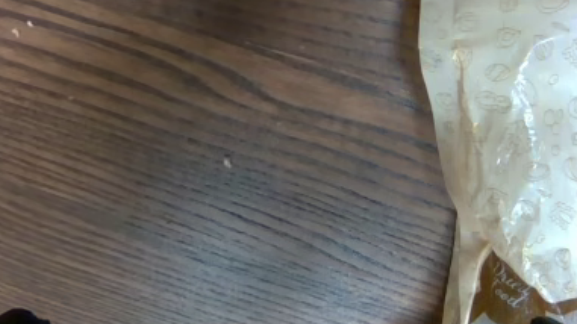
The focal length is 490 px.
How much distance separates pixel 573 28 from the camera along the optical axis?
0.115 m

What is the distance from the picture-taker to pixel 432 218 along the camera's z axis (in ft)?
0.534

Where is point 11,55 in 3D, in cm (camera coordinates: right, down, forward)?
(-9.3, -3.6, 16.2)

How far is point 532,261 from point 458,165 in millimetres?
32

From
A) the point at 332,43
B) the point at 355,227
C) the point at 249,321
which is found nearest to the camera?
the point at 332,43

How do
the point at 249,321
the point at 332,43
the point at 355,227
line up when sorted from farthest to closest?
the point at 249,321, the point at 355,227, the point at 332,43

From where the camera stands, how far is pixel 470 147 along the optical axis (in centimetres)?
13.0

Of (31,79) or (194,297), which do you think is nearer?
(31,79)

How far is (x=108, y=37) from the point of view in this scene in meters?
0.155

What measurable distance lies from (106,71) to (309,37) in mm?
67

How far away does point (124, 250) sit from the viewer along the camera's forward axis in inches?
7.24

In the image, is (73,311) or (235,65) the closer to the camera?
(235,65)

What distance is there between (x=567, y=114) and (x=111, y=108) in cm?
13.4

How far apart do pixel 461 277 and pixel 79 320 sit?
0.150m

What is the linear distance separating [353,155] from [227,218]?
0.164 feet

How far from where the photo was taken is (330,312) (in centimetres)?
18.2

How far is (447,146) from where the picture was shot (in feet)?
0.484

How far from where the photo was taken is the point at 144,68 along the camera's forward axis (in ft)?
0.516

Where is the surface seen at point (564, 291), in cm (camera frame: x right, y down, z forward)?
(7.3, 3.4, 13.1)

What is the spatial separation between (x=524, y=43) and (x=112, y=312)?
0.570ft

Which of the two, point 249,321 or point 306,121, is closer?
point 306,121

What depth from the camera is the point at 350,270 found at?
0.571 feet

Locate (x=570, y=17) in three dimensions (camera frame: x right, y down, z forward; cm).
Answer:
(6.5, -3.3, 11.4)
